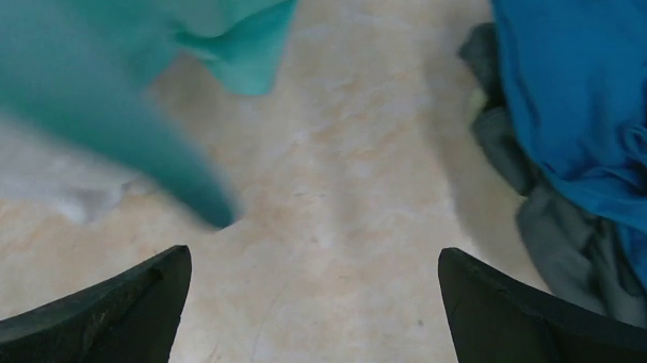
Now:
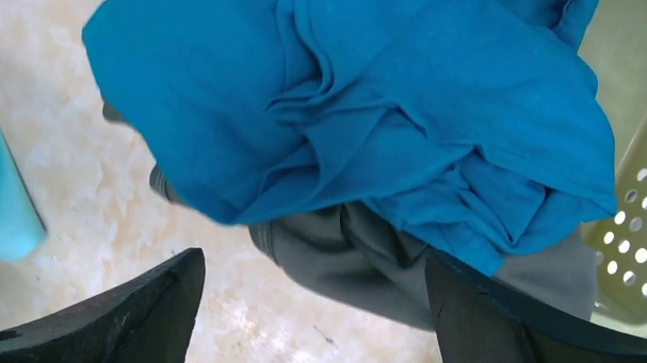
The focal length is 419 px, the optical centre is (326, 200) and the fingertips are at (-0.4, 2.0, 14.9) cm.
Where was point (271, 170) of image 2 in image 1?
[604, 169]
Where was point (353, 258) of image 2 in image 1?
[583, 263]
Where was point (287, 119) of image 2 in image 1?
[629, 144]
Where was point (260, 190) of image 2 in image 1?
[585, 175]
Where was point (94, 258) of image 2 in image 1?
[287, 133]
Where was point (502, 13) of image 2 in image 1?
out of view
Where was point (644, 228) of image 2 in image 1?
out of view
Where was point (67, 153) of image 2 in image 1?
[335, 47]
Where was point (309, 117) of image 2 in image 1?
[640, 153]
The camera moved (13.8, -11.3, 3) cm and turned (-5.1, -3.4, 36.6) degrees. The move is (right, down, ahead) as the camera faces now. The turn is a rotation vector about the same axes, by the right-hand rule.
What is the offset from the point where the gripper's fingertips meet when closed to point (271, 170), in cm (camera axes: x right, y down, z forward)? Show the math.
Same point in image 1: (604, 169)
Lens distortion: small
Without the rotation = (604, 169) rotated by (5.1, 3.4, -36.6) degrees = (557, -48)
Shift in x = 557 - 271 = 286 px
Pixels from centre = 557 - 326 = 231 px
Depth = (focal length * move right - pixels from centre * move ahead) / shift = (419 * 13.8 - 231 * 3) / 286 = (5782.2 - 693) / 286 = 5089.2 / 286 = 17.8 cm
Right of the camera = (x - centre x) * depth / focal length = (271 - 326) * 17.8 / 419 = -2.3 cm
Down from the camera = (y - centre y) * depth / focal length = (170 - 200) * 17.8 / 419 = -1.3 cm
Offset = (right, down, depth) - fingertips = (-2.3, -1.3, 17.8) - (-0.4, 2.0, 14.9) = (-1.9, -3.3, 2.9) cm
Would the fingertips close on that exact spot? no
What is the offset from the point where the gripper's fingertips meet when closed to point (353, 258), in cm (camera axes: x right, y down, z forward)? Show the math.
Same point in image 1: (583, 263)
Lens distortion: small
Without the rotation = (583, 263) rotated by (5.1, 3.4, -36.6) degrees = (594, 49)
Shift in x = 594 - 353 = 241 px
Pixels from centre = 594 - 326 = 268 px
Depth = (focal length * move right - pixels from centre * move ahead) / shift = (419 * 13.8 - 268 * 3) / 241 = (5782.2 - 804) / 241 = 4978.2 / 241 = 20.7 cm
Right of the camera = (x - centre x) * depth / focal length = (353 - 326) * 20.7 / 419 = 1.3 cm
Down from the camera = (y - centre y) * depth / focal length = (258 - 200) * 20.7 / 419 = 2.9 cm
Offset = (right, down, depth) - fingertips = (1.3, 2.9, 20.7) - (-0.4, 2.0, 14.9) = (1.7, 0.9, 5.8) cm
Would the fingertips close on that exact spot? no
